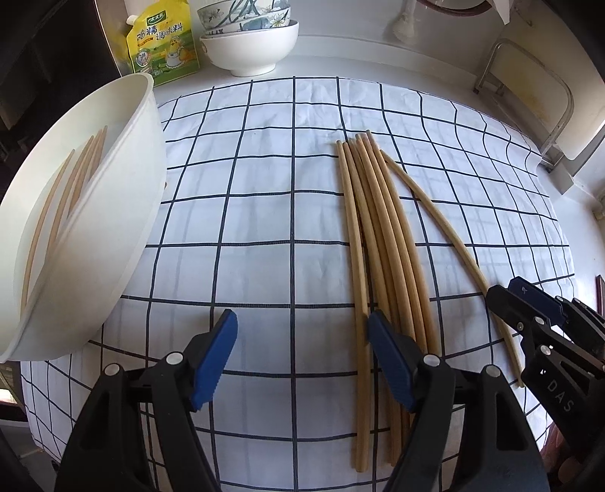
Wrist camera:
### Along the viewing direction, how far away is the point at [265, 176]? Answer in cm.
16.4 centimeters

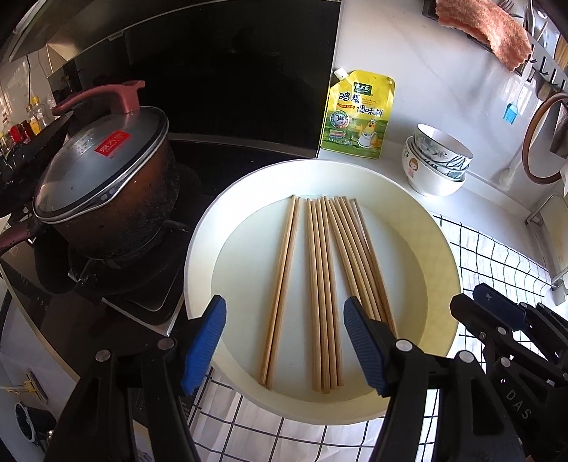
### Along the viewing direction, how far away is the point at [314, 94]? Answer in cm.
32.4 centimeters

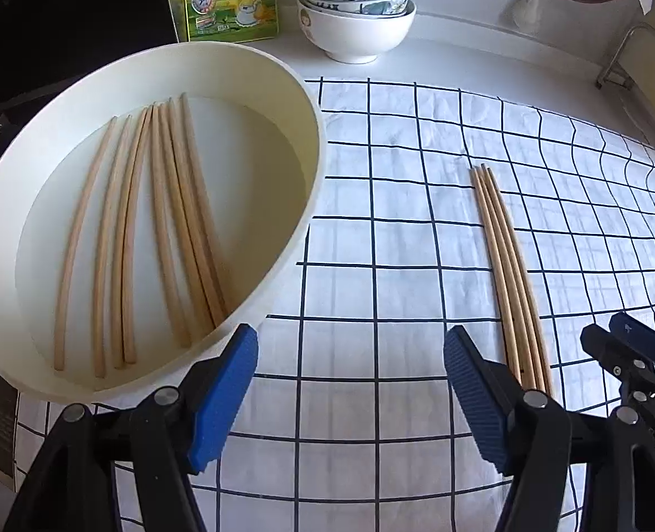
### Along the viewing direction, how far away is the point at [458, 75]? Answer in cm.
35.2 centimeters

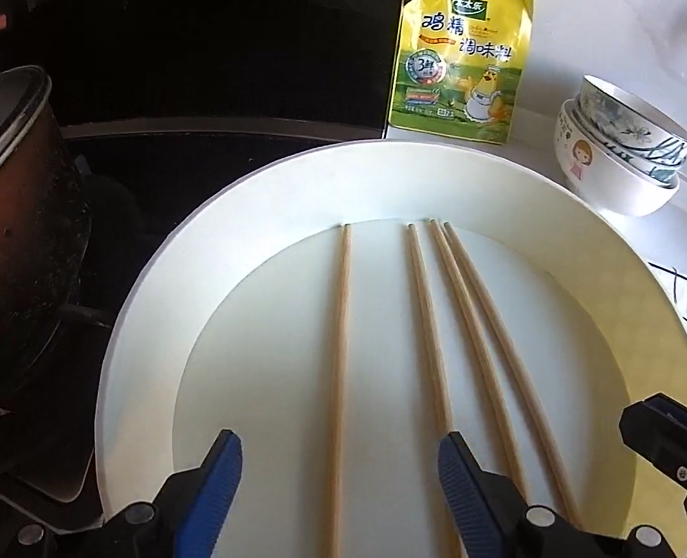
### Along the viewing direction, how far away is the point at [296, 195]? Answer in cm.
21.5 centimeters

